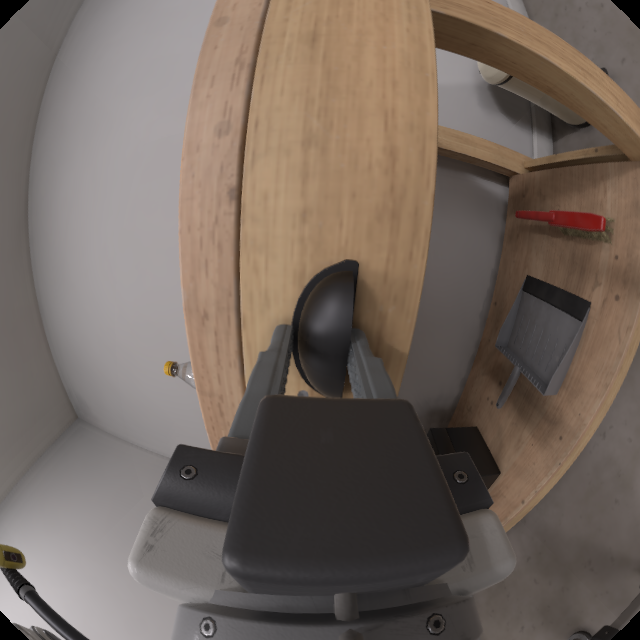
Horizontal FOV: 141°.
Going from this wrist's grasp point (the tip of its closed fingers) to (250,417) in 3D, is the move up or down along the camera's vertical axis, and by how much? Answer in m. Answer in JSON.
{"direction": "down", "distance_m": 0.022}

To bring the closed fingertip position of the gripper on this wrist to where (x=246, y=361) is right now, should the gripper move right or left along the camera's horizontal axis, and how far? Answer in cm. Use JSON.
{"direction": "left", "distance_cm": 5.4}

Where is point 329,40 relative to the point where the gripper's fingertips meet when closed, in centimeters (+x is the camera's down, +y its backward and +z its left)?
(-19.4, 6.9, -0.7)

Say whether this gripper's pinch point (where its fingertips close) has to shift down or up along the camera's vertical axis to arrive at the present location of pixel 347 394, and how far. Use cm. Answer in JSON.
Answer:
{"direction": "down", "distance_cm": 4.4}

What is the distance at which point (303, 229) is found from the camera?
150mm

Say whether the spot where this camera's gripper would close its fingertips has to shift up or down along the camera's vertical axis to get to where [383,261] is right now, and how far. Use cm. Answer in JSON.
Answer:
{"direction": "up", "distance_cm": 4.7}

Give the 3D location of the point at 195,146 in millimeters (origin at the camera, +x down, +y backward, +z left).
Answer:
(-120, -138, 86)

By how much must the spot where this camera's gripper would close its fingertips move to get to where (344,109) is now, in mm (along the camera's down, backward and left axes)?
(-138, 48, -15)

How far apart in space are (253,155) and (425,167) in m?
0.10

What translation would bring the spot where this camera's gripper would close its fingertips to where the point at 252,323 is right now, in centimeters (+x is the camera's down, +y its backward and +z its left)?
(-0.9, -0.6, 4.6)

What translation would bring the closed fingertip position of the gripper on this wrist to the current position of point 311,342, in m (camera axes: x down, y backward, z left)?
(0.001, 0.016, 0.005)

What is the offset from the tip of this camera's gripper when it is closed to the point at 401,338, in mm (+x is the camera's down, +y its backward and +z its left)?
(1, -2, -56)

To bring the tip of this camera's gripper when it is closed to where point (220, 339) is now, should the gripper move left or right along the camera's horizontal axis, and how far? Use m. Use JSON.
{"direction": "left", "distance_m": 0.076}

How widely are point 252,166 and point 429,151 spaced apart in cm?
10.8

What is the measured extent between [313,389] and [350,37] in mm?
254

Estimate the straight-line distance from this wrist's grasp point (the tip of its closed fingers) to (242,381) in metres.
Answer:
0.08

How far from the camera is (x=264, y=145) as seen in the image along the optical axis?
5.17 inches

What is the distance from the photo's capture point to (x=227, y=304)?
178 millimetres

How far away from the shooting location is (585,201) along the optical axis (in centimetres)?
29.9

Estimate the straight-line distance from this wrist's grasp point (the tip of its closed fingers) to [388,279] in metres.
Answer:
0.06
